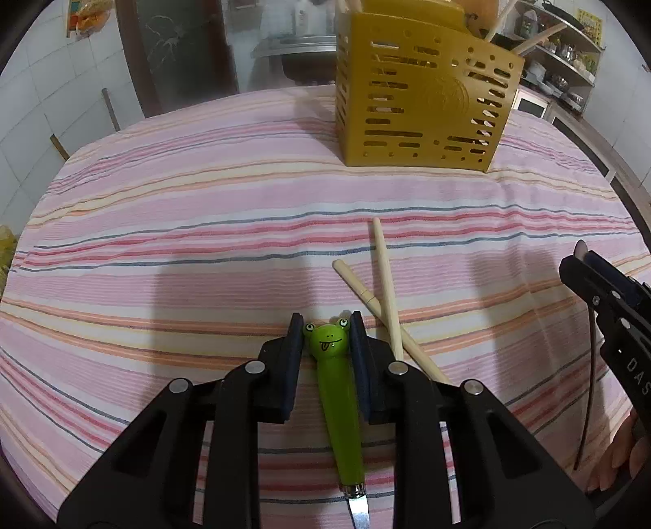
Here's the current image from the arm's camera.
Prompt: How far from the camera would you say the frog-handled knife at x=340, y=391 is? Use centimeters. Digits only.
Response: 9.8

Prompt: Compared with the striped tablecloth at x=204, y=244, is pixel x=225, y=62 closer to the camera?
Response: no

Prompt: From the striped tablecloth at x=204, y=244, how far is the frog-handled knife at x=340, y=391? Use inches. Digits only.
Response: 4.8

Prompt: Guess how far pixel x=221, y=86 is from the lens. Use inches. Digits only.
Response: 44.3

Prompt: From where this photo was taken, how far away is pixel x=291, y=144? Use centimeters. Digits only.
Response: 21.5

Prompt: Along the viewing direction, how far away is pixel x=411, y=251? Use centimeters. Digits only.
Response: 15.0

